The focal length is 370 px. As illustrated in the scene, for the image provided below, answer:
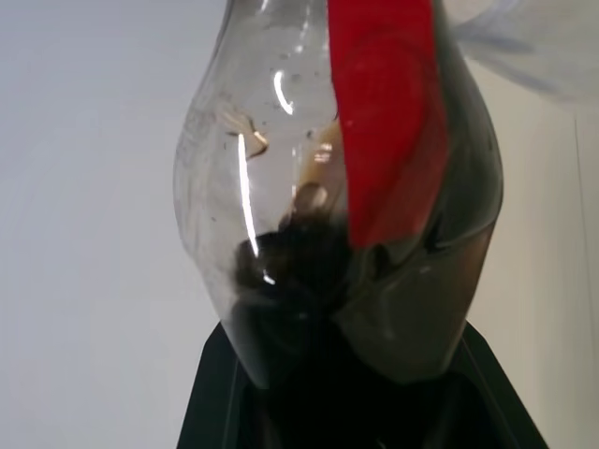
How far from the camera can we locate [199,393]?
0.062 m

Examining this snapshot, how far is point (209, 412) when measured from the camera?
5.8cm

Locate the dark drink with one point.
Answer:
[374, 309]

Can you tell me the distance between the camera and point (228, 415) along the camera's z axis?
0.058 m
